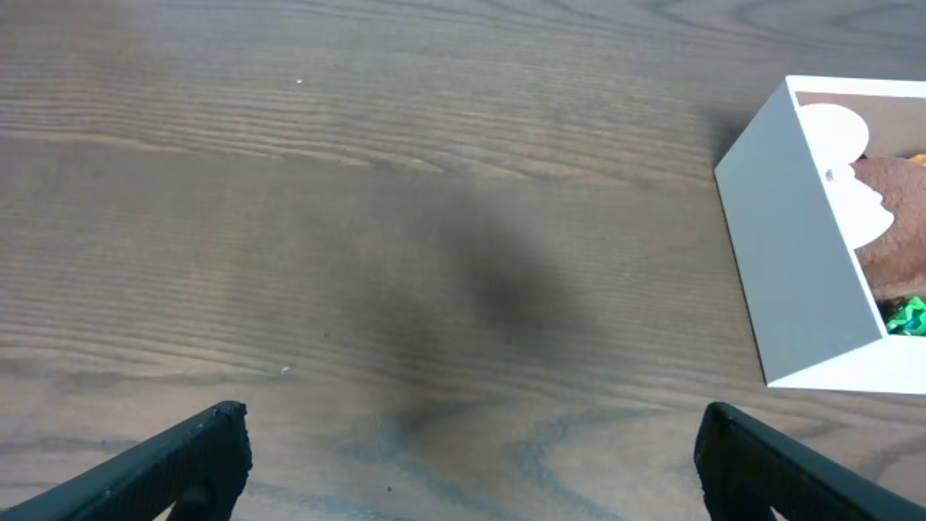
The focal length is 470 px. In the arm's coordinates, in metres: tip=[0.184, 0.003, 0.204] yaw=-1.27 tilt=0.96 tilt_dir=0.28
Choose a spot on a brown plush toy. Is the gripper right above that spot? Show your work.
Brown plush toy: at (891, 258)
Spot straight below the gripper: (453, 486)
Offset right in the picture: about 0.269 m
Offset up in the picture: about 0.125 m
Picture right, in the arm's axes = (cos(yaw), sin(yaw)) = (cos(-1.27), sin(-1.27)) = (0.296, -0.955)
Picture up, in the arm's axes = (-sin(yaw), cos(yaw)) = (0.955, 0.296)
Move = offset right * picture right + offset up * picture up = 0.269 * (0.296, -0.955) + 0.125 * (0.955, 0.296) = (0.199, -0.220) m
Goal = tip + move = (0.184, 0.003) + (0.199, -0.220) = (0.383, -0.217) m
Distance to move = sqrt(0.199^2 + (-0.220)^2) = 0.297 m
Lined up (within 0.02 m)? 0.297 >= 0.02, so no
